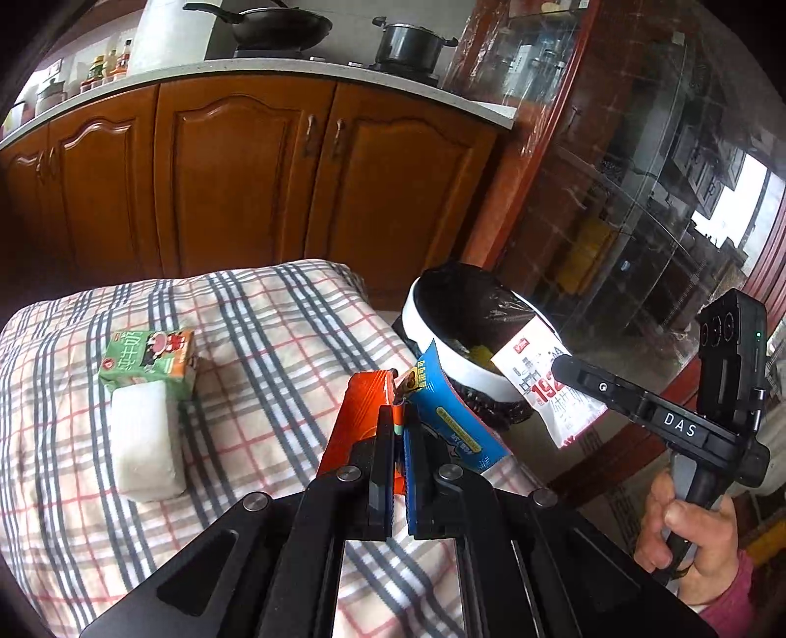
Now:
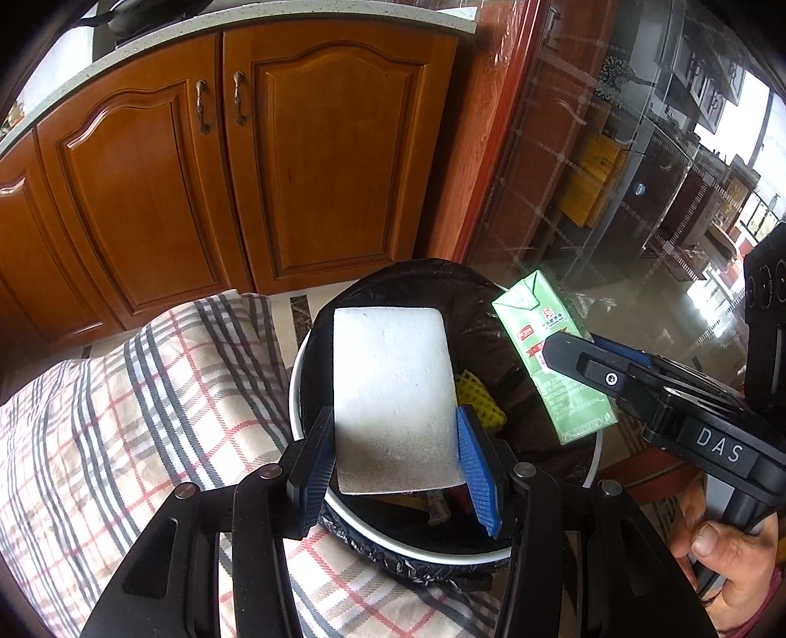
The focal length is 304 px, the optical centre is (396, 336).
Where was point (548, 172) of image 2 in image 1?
[545, 240]
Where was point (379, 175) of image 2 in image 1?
[421, 226]
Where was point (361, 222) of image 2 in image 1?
[398, 260]
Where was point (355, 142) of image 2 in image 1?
[410, 196]
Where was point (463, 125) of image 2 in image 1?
[489, 199]
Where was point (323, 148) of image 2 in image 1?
[386, 195]
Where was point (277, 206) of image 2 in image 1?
[339, 231]
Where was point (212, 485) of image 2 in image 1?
[353, 337]
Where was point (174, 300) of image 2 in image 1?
hidden
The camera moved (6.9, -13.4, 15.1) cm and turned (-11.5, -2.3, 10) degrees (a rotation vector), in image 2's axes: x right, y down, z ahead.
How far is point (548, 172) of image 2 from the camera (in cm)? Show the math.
Same point in image 1: (545, 240)
Lens distortion: too large to triangulate
Depth by eye ≈ 40.4 cm
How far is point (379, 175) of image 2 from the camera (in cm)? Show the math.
Same point in image 1: (421, 226)
Lens distortion: too large to triangulate
Depth by eye ≈ 60.6 cm
